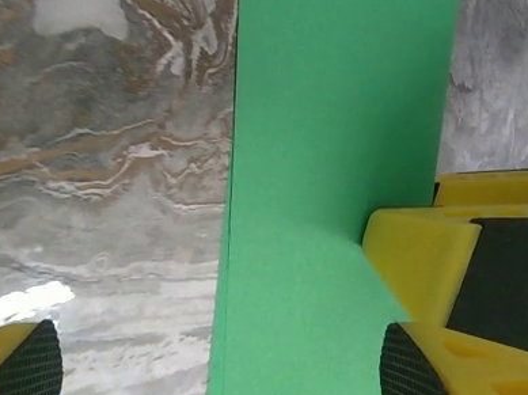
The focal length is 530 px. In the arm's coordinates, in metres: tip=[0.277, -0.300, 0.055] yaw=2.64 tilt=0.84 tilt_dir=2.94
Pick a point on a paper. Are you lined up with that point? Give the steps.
Paper: pixel (334, 137)
Where the gripper would land if lowered straight down: (89, 279)
Offset right in the picture ≈ 0.082 m
Offset up in the picture ≈ 0.022 m
Picture right, in the arm's axes = (cos(yaw), sin(yaw)) = (cos(2.64), sin(2.64)) = (-0.877, 0.481)
Picture up, in the arm's axes = (-sin(yaw), cos(yaw)) = (-0.481, -0.877)
Move = offset right · picture right + offset up · picture up = 0.082 · (-0.877, 0.481) + 0.022 · (-0.481, -0.877) = (-0.082, 0.020) m
Goal = tip + move = (0.277, -0.300) + (-0.082, 0.020) = (0.195, -0.280) m
Distance to move = √((-0.082)² + 0.020²) = 0.084 m
Lined up (within 0.02 m)? 0.084 ≥ 0.02, so no
